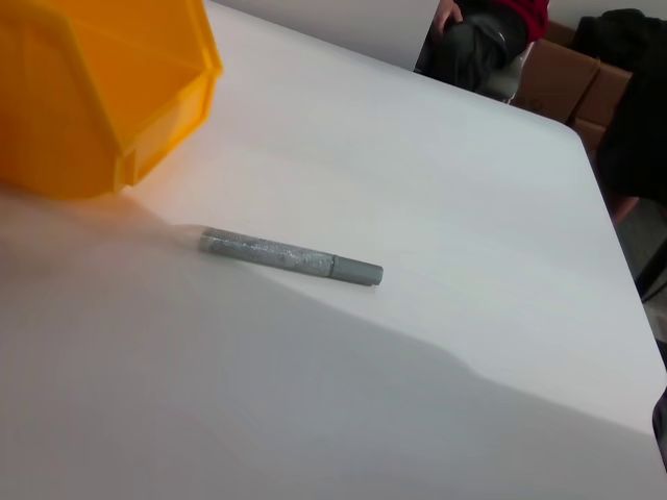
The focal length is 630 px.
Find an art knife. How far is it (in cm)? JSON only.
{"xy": [291, 257], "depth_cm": 37.8}
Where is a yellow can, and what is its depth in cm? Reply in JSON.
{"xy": [94, 95], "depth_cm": 31.0}
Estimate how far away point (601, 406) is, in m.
0.37
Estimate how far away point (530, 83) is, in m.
2.32
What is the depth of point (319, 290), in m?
0.38
